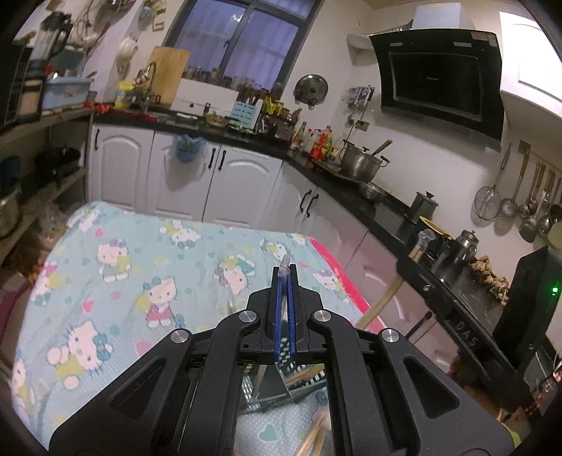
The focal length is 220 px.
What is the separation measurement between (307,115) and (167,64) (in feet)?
4.163

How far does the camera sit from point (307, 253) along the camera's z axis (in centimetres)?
66.0

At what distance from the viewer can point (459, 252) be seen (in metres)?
0.614

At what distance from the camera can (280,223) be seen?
127.7cm

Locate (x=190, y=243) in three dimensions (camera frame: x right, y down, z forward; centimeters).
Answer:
(-22.4, 4.9, 50.3)

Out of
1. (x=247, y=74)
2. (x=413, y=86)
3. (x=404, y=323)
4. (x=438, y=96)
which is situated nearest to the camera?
(x=404, y=323)

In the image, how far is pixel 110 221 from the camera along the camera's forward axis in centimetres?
42.4

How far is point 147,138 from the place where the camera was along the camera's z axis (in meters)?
0.972

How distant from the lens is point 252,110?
5.185 ft

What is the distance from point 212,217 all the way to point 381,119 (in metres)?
1.386

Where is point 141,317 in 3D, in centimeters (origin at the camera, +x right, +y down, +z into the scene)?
(-23.2, 15.7, 28.2)

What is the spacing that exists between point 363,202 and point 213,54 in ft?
5.454

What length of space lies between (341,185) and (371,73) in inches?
50.97

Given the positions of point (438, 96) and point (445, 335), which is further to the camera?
point (438, 96)

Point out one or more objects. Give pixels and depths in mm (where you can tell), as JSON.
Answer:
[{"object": "thin clear plastic wrapper", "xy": [284, 262]}, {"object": "light blue cartoon-cat cloth", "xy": [140, 263], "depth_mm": 377}]

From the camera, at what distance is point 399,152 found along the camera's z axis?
1.182 m

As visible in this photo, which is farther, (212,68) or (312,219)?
(212,68)

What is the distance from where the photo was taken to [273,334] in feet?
0.235
